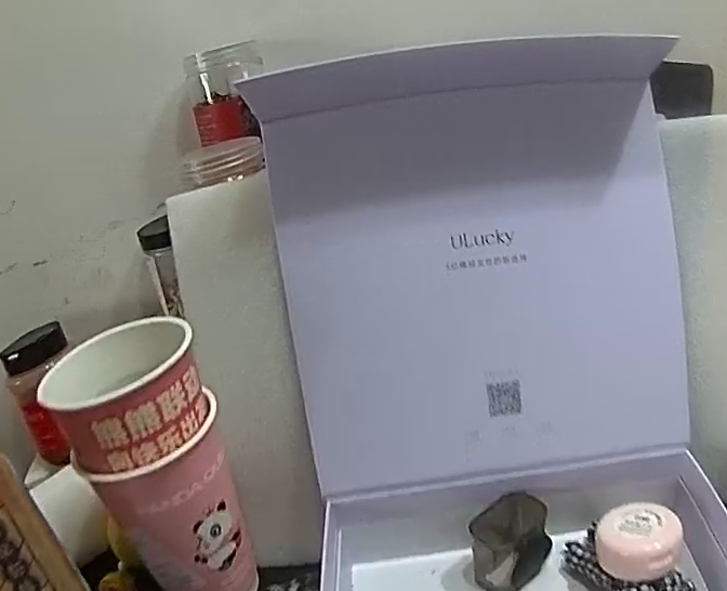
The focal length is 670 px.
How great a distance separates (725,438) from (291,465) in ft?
0.884

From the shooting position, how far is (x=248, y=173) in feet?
1.281

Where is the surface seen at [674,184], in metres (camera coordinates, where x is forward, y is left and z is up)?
(0.356, -0.176, 0.073)

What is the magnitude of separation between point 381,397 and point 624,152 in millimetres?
199

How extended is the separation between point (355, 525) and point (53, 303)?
0.342 meters

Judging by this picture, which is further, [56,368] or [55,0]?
[55,0]

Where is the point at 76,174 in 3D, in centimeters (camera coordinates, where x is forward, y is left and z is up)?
(51.4, 23.6, 11.2)

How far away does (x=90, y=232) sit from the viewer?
0.532 m

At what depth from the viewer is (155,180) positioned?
1.743 feet

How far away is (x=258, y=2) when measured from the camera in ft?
1.656

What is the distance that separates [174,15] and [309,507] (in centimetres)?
39.4

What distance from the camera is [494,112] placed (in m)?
0.364

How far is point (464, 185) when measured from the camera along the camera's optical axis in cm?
36.5

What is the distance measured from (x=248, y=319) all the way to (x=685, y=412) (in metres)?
0.262

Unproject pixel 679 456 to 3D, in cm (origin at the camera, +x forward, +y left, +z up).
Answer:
(35.7, -19.0, -8.9)

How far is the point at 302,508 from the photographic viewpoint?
0.394m

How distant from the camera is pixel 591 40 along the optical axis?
0.310m

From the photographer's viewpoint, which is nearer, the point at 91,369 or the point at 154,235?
the point at 91,369

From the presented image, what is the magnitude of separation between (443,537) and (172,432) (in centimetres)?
17.8

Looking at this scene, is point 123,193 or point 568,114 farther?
point 123,193

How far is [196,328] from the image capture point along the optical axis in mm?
380

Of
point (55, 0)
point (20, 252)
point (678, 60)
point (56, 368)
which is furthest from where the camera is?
point (678, 60)

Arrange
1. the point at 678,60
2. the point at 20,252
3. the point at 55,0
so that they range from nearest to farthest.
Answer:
the point at 55,0, the point at 20,252, the point at 678,60
